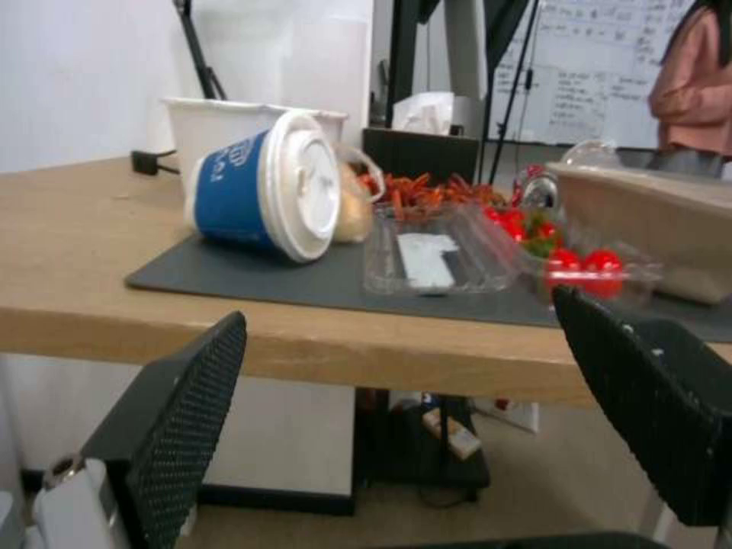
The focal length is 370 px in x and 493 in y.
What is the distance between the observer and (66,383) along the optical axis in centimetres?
92.9

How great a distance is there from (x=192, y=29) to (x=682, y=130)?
1.792m

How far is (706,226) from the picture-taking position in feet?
0.832

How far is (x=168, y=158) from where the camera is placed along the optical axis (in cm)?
65.7

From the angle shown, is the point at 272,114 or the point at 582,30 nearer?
the point at 272,114

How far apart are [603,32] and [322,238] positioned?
280.0cm

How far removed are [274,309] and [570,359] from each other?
0.169 metres

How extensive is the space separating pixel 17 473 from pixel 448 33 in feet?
5.585

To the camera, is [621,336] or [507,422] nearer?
[621,336]

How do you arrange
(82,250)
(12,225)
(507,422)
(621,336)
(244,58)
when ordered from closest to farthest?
(621,336)
(82,250)
(12,225)
(244,58)
(507,422)

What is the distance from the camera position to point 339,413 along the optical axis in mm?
953

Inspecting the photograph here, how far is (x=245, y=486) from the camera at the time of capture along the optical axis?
1006 mm

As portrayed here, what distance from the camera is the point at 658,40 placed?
7.664 feet

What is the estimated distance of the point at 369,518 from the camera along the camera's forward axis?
3.368ft

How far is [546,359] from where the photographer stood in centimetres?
19.9

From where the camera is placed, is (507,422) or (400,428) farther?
(507,422)

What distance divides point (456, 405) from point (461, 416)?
5.6cm

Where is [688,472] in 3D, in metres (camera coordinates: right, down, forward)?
(0.061, 0.027, 0.070)

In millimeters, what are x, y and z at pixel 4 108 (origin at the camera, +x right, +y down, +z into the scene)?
(-761, -274, 766)

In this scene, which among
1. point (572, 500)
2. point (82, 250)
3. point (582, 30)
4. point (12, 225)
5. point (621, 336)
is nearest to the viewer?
point (621, 336)

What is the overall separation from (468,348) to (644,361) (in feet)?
0.404

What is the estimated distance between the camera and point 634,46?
7.692 feet

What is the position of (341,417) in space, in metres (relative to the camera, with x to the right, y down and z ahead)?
(-0.065, 0.263, 0.957)
